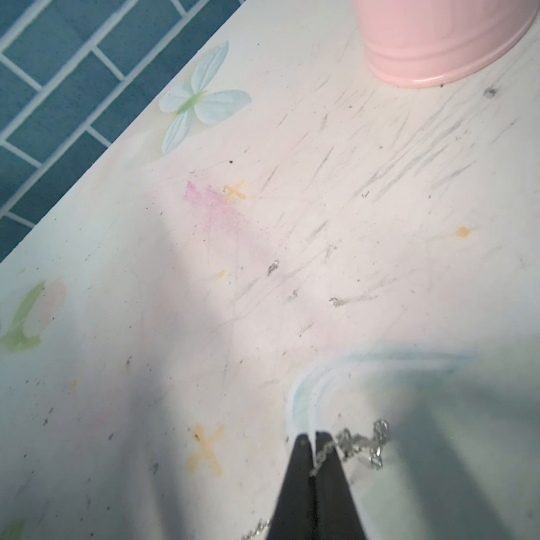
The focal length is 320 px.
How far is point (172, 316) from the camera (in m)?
0.191
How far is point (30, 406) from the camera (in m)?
0.213
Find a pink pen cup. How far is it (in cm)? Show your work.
Pixel: (441, 15)
Edges: (358, 25), (529, 25)
Apparent size = 529 − 358 = 171 px
True size ≈ 8.2 cm
Depth = focal length × true size ÷ apparent size = 320 × 8.2 ÷ 171 = 15.3 cm
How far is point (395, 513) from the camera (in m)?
0.111
